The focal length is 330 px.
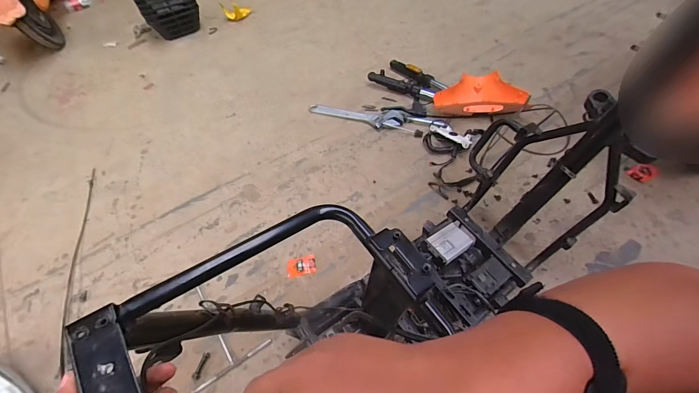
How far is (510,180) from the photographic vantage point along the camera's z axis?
3.147 feet

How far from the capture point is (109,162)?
1.185 m

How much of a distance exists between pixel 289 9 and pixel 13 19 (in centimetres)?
128.2

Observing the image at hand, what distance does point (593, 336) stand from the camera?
189mm

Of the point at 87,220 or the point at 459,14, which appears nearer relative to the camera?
the point at 87,220

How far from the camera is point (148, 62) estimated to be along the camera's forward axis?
1.605 m

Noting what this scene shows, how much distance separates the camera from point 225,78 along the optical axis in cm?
142.4

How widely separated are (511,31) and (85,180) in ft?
5.880

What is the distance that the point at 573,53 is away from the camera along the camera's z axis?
1279 mm

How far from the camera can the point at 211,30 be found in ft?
5.728

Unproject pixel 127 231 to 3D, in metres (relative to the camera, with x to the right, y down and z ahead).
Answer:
(-0.667, 0.106, 0.986)

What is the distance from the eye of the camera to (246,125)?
1.234 metres

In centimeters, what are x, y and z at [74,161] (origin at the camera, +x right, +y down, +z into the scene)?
(-102.1, -12.9, 121.6)

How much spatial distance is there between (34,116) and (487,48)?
1.962m

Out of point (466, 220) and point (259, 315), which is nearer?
point (259, 315)

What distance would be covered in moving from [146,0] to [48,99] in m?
0.645

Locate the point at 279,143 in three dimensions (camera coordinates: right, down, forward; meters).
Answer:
(-0.248, -0.187, 1.152)

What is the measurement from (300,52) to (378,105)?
519mm

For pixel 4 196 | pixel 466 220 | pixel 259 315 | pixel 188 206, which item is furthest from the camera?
pixel 4 196

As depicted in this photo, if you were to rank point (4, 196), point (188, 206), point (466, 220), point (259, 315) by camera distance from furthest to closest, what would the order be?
point (4, 196)
point (188, 206)
point (466, 220)
point (259, 315)

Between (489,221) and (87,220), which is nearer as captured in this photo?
(489,221)

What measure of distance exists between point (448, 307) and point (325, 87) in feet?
3.143

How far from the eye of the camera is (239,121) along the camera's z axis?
4.107ft
